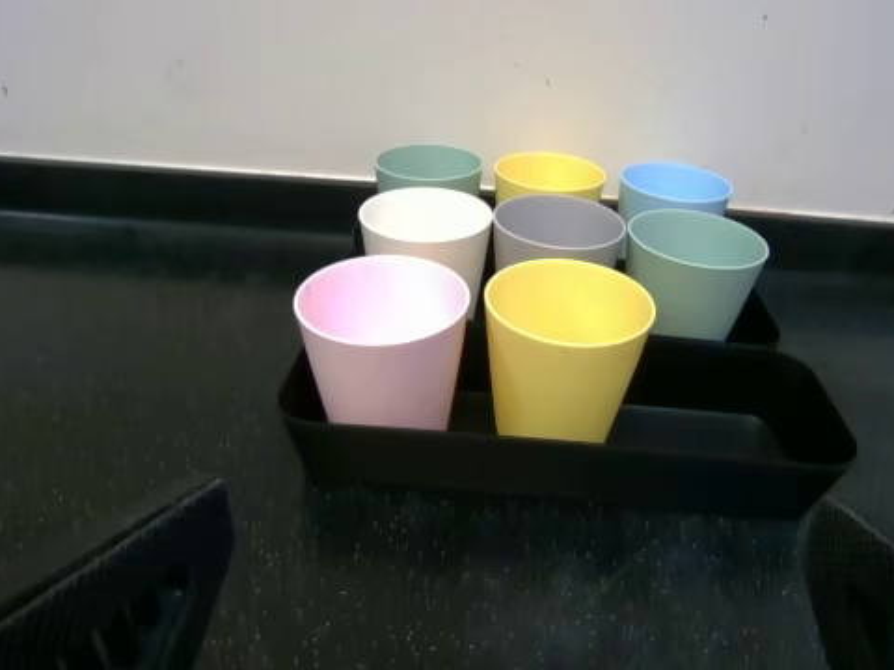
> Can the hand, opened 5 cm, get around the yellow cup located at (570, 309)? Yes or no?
no
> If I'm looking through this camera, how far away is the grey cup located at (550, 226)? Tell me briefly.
37.2 cm, roughly.
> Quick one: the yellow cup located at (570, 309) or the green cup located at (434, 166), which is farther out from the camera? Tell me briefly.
The green cup lies farther out.
